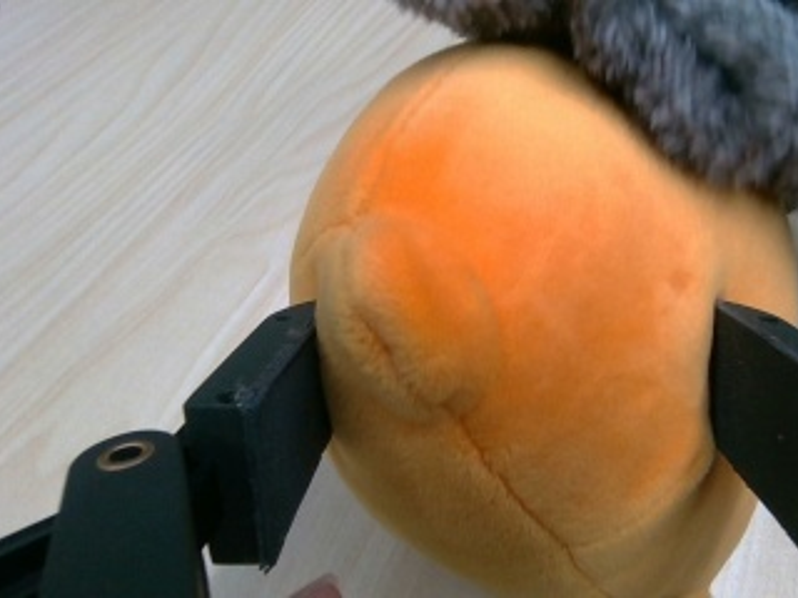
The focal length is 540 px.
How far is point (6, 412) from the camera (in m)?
0.177
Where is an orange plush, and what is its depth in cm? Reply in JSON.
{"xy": [517, 257], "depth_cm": 7.6}
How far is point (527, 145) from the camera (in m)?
0.078
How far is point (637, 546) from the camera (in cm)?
8.2
